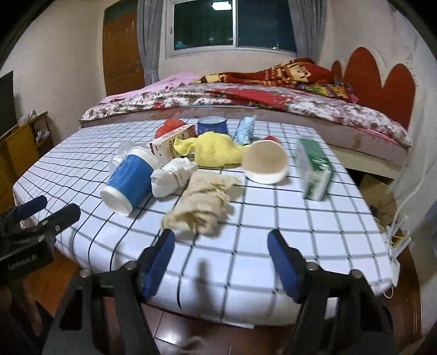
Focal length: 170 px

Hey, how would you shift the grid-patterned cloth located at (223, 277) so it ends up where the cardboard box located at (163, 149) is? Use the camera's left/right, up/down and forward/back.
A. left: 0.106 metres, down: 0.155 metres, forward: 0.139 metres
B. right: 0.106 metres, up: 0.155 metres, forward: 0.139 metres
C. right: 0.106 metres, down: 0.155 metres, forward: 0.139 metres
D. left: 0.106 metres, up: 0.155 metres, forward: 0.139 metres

D.

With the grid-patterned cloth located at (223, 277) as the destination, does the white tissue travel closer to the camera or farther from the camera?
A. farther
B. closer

B.

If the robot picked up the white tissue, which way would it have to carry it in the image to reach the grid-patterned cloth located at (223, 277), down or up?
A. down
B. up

A.

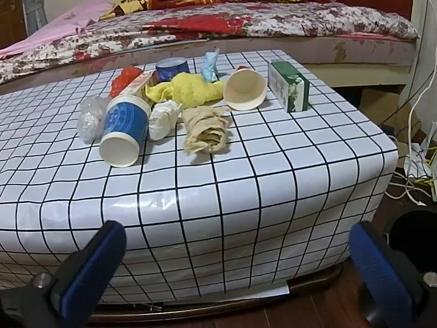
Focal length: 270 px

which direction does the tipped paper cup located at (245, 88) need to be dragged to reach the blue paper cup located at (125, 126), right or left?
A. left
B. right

A.

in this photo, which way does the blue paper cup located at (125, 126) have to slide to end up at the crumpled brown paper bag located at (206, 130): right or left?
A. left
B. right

B.

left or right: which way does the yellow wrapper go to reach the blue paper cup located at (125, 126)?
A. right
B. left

B.

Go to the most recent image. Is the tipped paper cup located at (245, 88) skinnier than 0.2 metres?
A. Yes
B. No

A.

